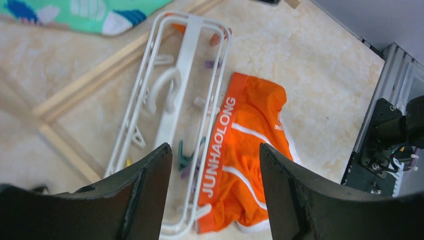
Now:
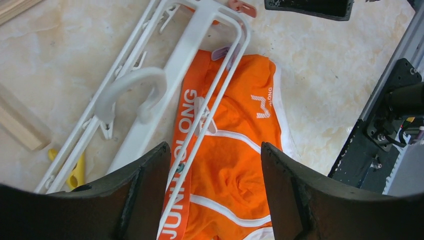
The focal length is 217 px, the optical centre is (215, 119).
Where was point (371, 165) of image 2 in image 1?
[372, 192]
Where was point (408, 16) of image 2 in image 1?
[379, 65]
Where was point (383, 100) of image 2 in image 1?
[371, 134]
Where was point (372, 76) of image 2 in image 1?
[358, 115]
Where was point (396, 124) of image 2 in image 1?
[386, 153]
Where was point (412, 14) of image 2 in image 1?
[382, 63]
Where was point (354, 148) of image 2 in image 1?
[353, 177]
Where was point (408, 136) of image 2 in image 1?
[401, 163]
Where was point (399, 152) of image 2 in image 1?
[395, 179]
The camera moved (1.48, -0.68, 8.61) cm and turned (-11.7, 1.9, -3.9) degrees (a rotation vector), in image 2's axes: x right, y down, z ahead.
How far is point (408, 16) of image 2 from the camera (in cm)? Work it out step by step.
Match in image 1: (379, 65)
Lens distortion: small
Corrected for the turn = (379, 65) rotated by (11.7, -1.9, 3.9) degrees = (384, 29)
Disparity in x = 384 - 408 = -24 px
Pixels from centre = 384 - 215 = 169 px
Depth = (focal length * move right - pixels from centre * move ahead) / disparity = (217 * 1.48 - 169 * 8.61) / (-24) = (321.16 - 1455.09) / (-24) = -1133.93 / (-24) = 47.2 cm
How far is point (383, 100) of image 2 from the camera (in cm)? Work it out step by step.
Match in image 1: (371, 134)
Lens distortion: small
Corrected for the turn = (371, 134) rotated by (11.7, -1.9, 3.9) degrees = (361, 100)
Disparity in x = 361 - 383 = -22 px
Pixels from centre = 361 - 215 = 146 px
Depth = (focal length * move right - pixels from centre * move ahead) / disparity = (217 * 1.48 - 146 * 8.61) / (-22) = (321.16 - 1257.06) / (-22) = -935.9 / (-22) = 42.5 cm
